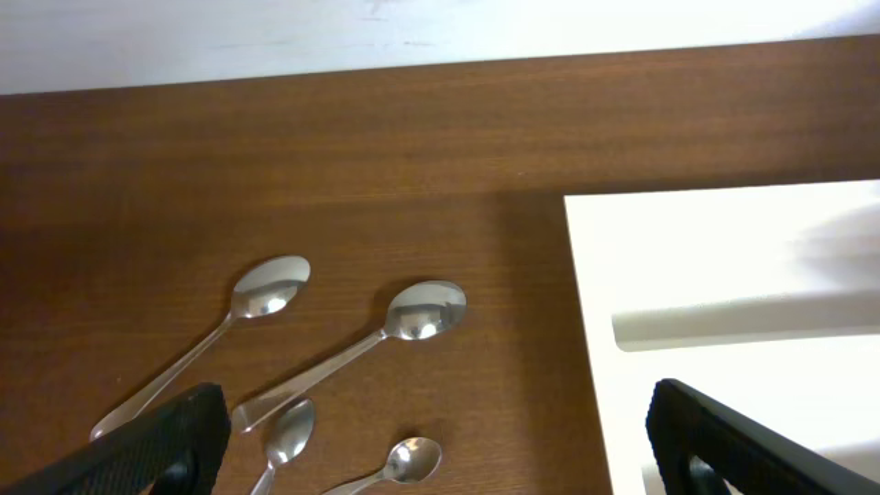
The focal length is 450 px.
Query: How much does the wrist need to advance for the fingertips to be even with the shiny metal spoon near (270, 283)?
[A] 22.5 centimeters
[B] 13.6 centimeters
Result: [A] 22.5 centimeters
Query: Work out how far left or right the shiny metal spoon near (270, 283) is from the claw.
[A] left by 13.2 centimeters
[B] right by 13.2 centimeters
Result: [A] left by 13.2 centimeters
